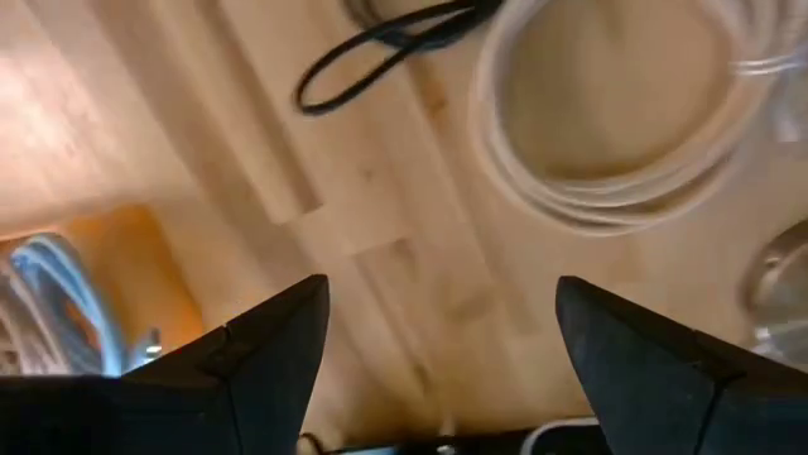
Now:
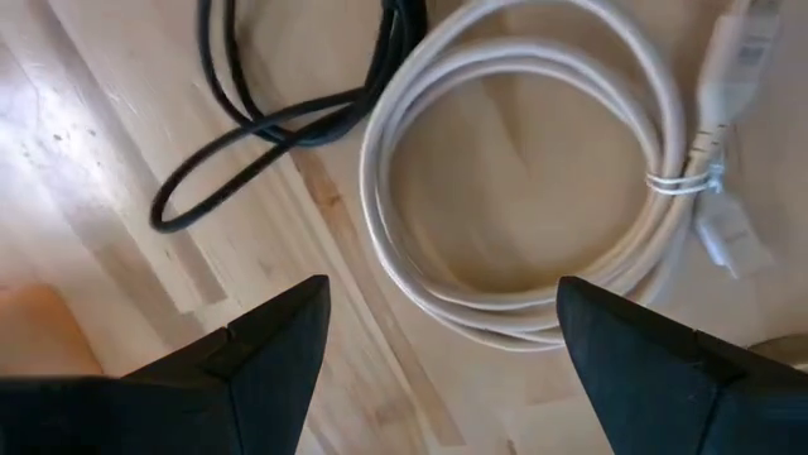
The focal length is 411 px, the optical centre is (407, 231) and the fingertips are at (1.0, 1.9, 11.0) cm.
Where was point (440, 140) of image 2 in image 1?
[545, 43]
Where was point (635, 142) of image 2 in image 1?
[724, 33]
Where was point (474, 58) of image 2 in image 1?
out of view
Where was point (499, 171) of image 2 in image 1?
[595, 68]
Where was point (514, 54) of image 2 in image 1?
out of view
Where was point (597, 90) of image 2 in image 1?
out of view
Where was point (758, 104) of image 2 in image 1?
out of view
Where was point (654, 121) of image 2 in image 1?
[748, 4]
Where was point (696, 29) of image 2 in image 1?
out of view
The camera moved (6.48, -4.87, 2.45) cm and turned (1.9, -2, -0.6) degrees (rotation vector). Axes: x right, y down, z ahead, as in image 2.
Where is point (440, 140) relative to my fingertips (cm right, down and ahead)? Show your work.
In image 1: (545, 43)
Lens distortion: small
Without the rotation = (545, 43) rotated by (-1.9, 2, 0.6) degrees = (561, 59)
Disparity in x = 561 - 440 = 121 px
Pixels from centre = 561 - 407 = 154 px
Depth = (focal length * move right - pixels from centre * move ahead) / disparity = (411 * 6.48 - 154 * 2.45) / 121 = (2663.28 - 377.3) / 121 = 2285.98 / 121 = 18.9 cm
Right of the camera = (x - centre x) * depth / focal length = (440 - 407) * 18.9 / 411 = 1.5 cm
Down from the camera = (y - centre y) * depth / focal length = (140 - 231) * 18.9 / 411 = -4.2 cm
Offset = (right, down, depth) - fingertips = (1.5, -4.2, 18.9) - (1.0, 1.9, 11.0) = (0.5, -6.1, 7.9) cm
Between the fingers? no
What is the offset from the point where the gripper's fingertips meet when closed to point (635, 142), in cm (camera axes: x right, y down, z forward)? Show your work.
In image 1: (724, 33)
Lens distortion: small
Without the rotation = (724, 33) rotated by (-1.9, 2, 0.6) degrees = (744, 48)
Disparity in x = 744 - 635 = 109 px
Pixels from centre = 744 - 407 = 337 px
Depth = (focal length * move right - pixels from centre * move ahead) / disparity = (411 * 6.48 - 337 * 2.45) / 109 = (2663.28 - 825.65) / 109 = 1837.63 / 109 = 16.9 cm
Right of the camera = (x - centre x) * depth / focal length = (635 - 407) * 16.9 / 411 = 9.4 cm
Down from the camera = (y - centre y) * depth / focal length = (142 - 231) * 16.9 / 411 = -3.7 cm
Offset = (right, down, depth) - fingertips = (9.4, -3.7, 16.9) - (1.0, 1.9, 11.0) = (8.4, -5.6, 5.9) cm
Between the fingers? no
